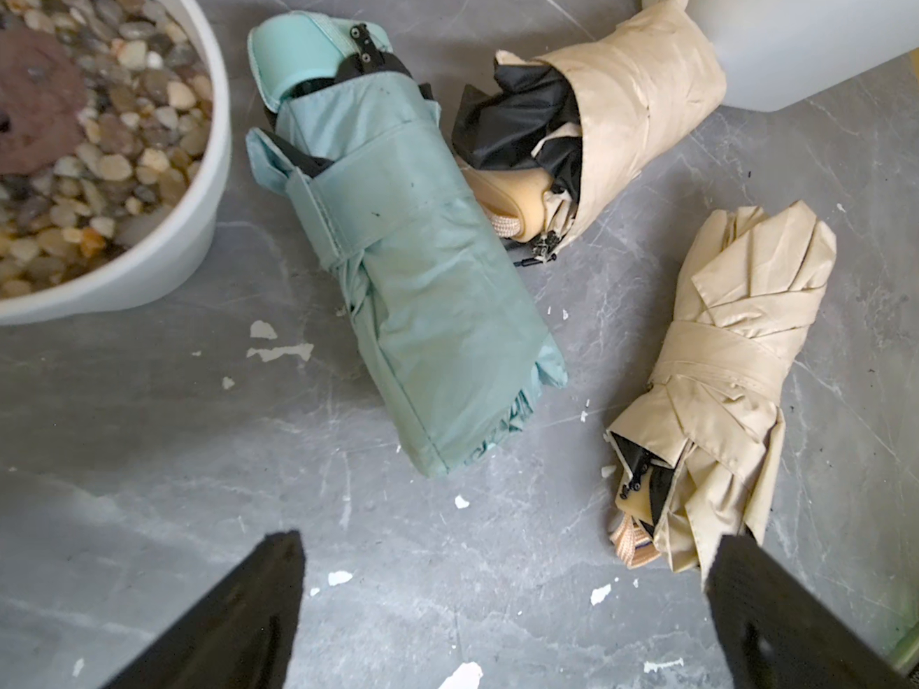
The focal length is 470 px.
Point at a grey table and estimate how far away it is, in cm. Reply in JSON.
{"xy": [45, 471], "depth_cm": 15.2}
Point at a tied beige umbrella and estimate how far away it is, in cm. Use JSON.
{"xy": [734, 355], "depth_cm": 22.2}
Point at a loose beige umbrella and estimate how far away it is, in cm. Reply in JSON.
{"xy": [632, 107], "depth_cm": 20.4}
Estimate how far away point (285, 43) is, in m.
0.160
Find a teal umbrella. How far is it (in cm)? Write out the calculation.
Location: (408, 268)
Endpoints: (277, 15), (507, 435)
Apparent span = √((507 - 277)² + (435 - 15)²) = 479 px
Physical span ≈ 15.9 cm
Depth = focal length · physical span / apparent span = 470 · 15.9 / 479 = 15.6 cm
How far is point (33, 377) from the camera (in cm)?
15.4
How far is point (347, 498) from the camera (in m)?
0.189
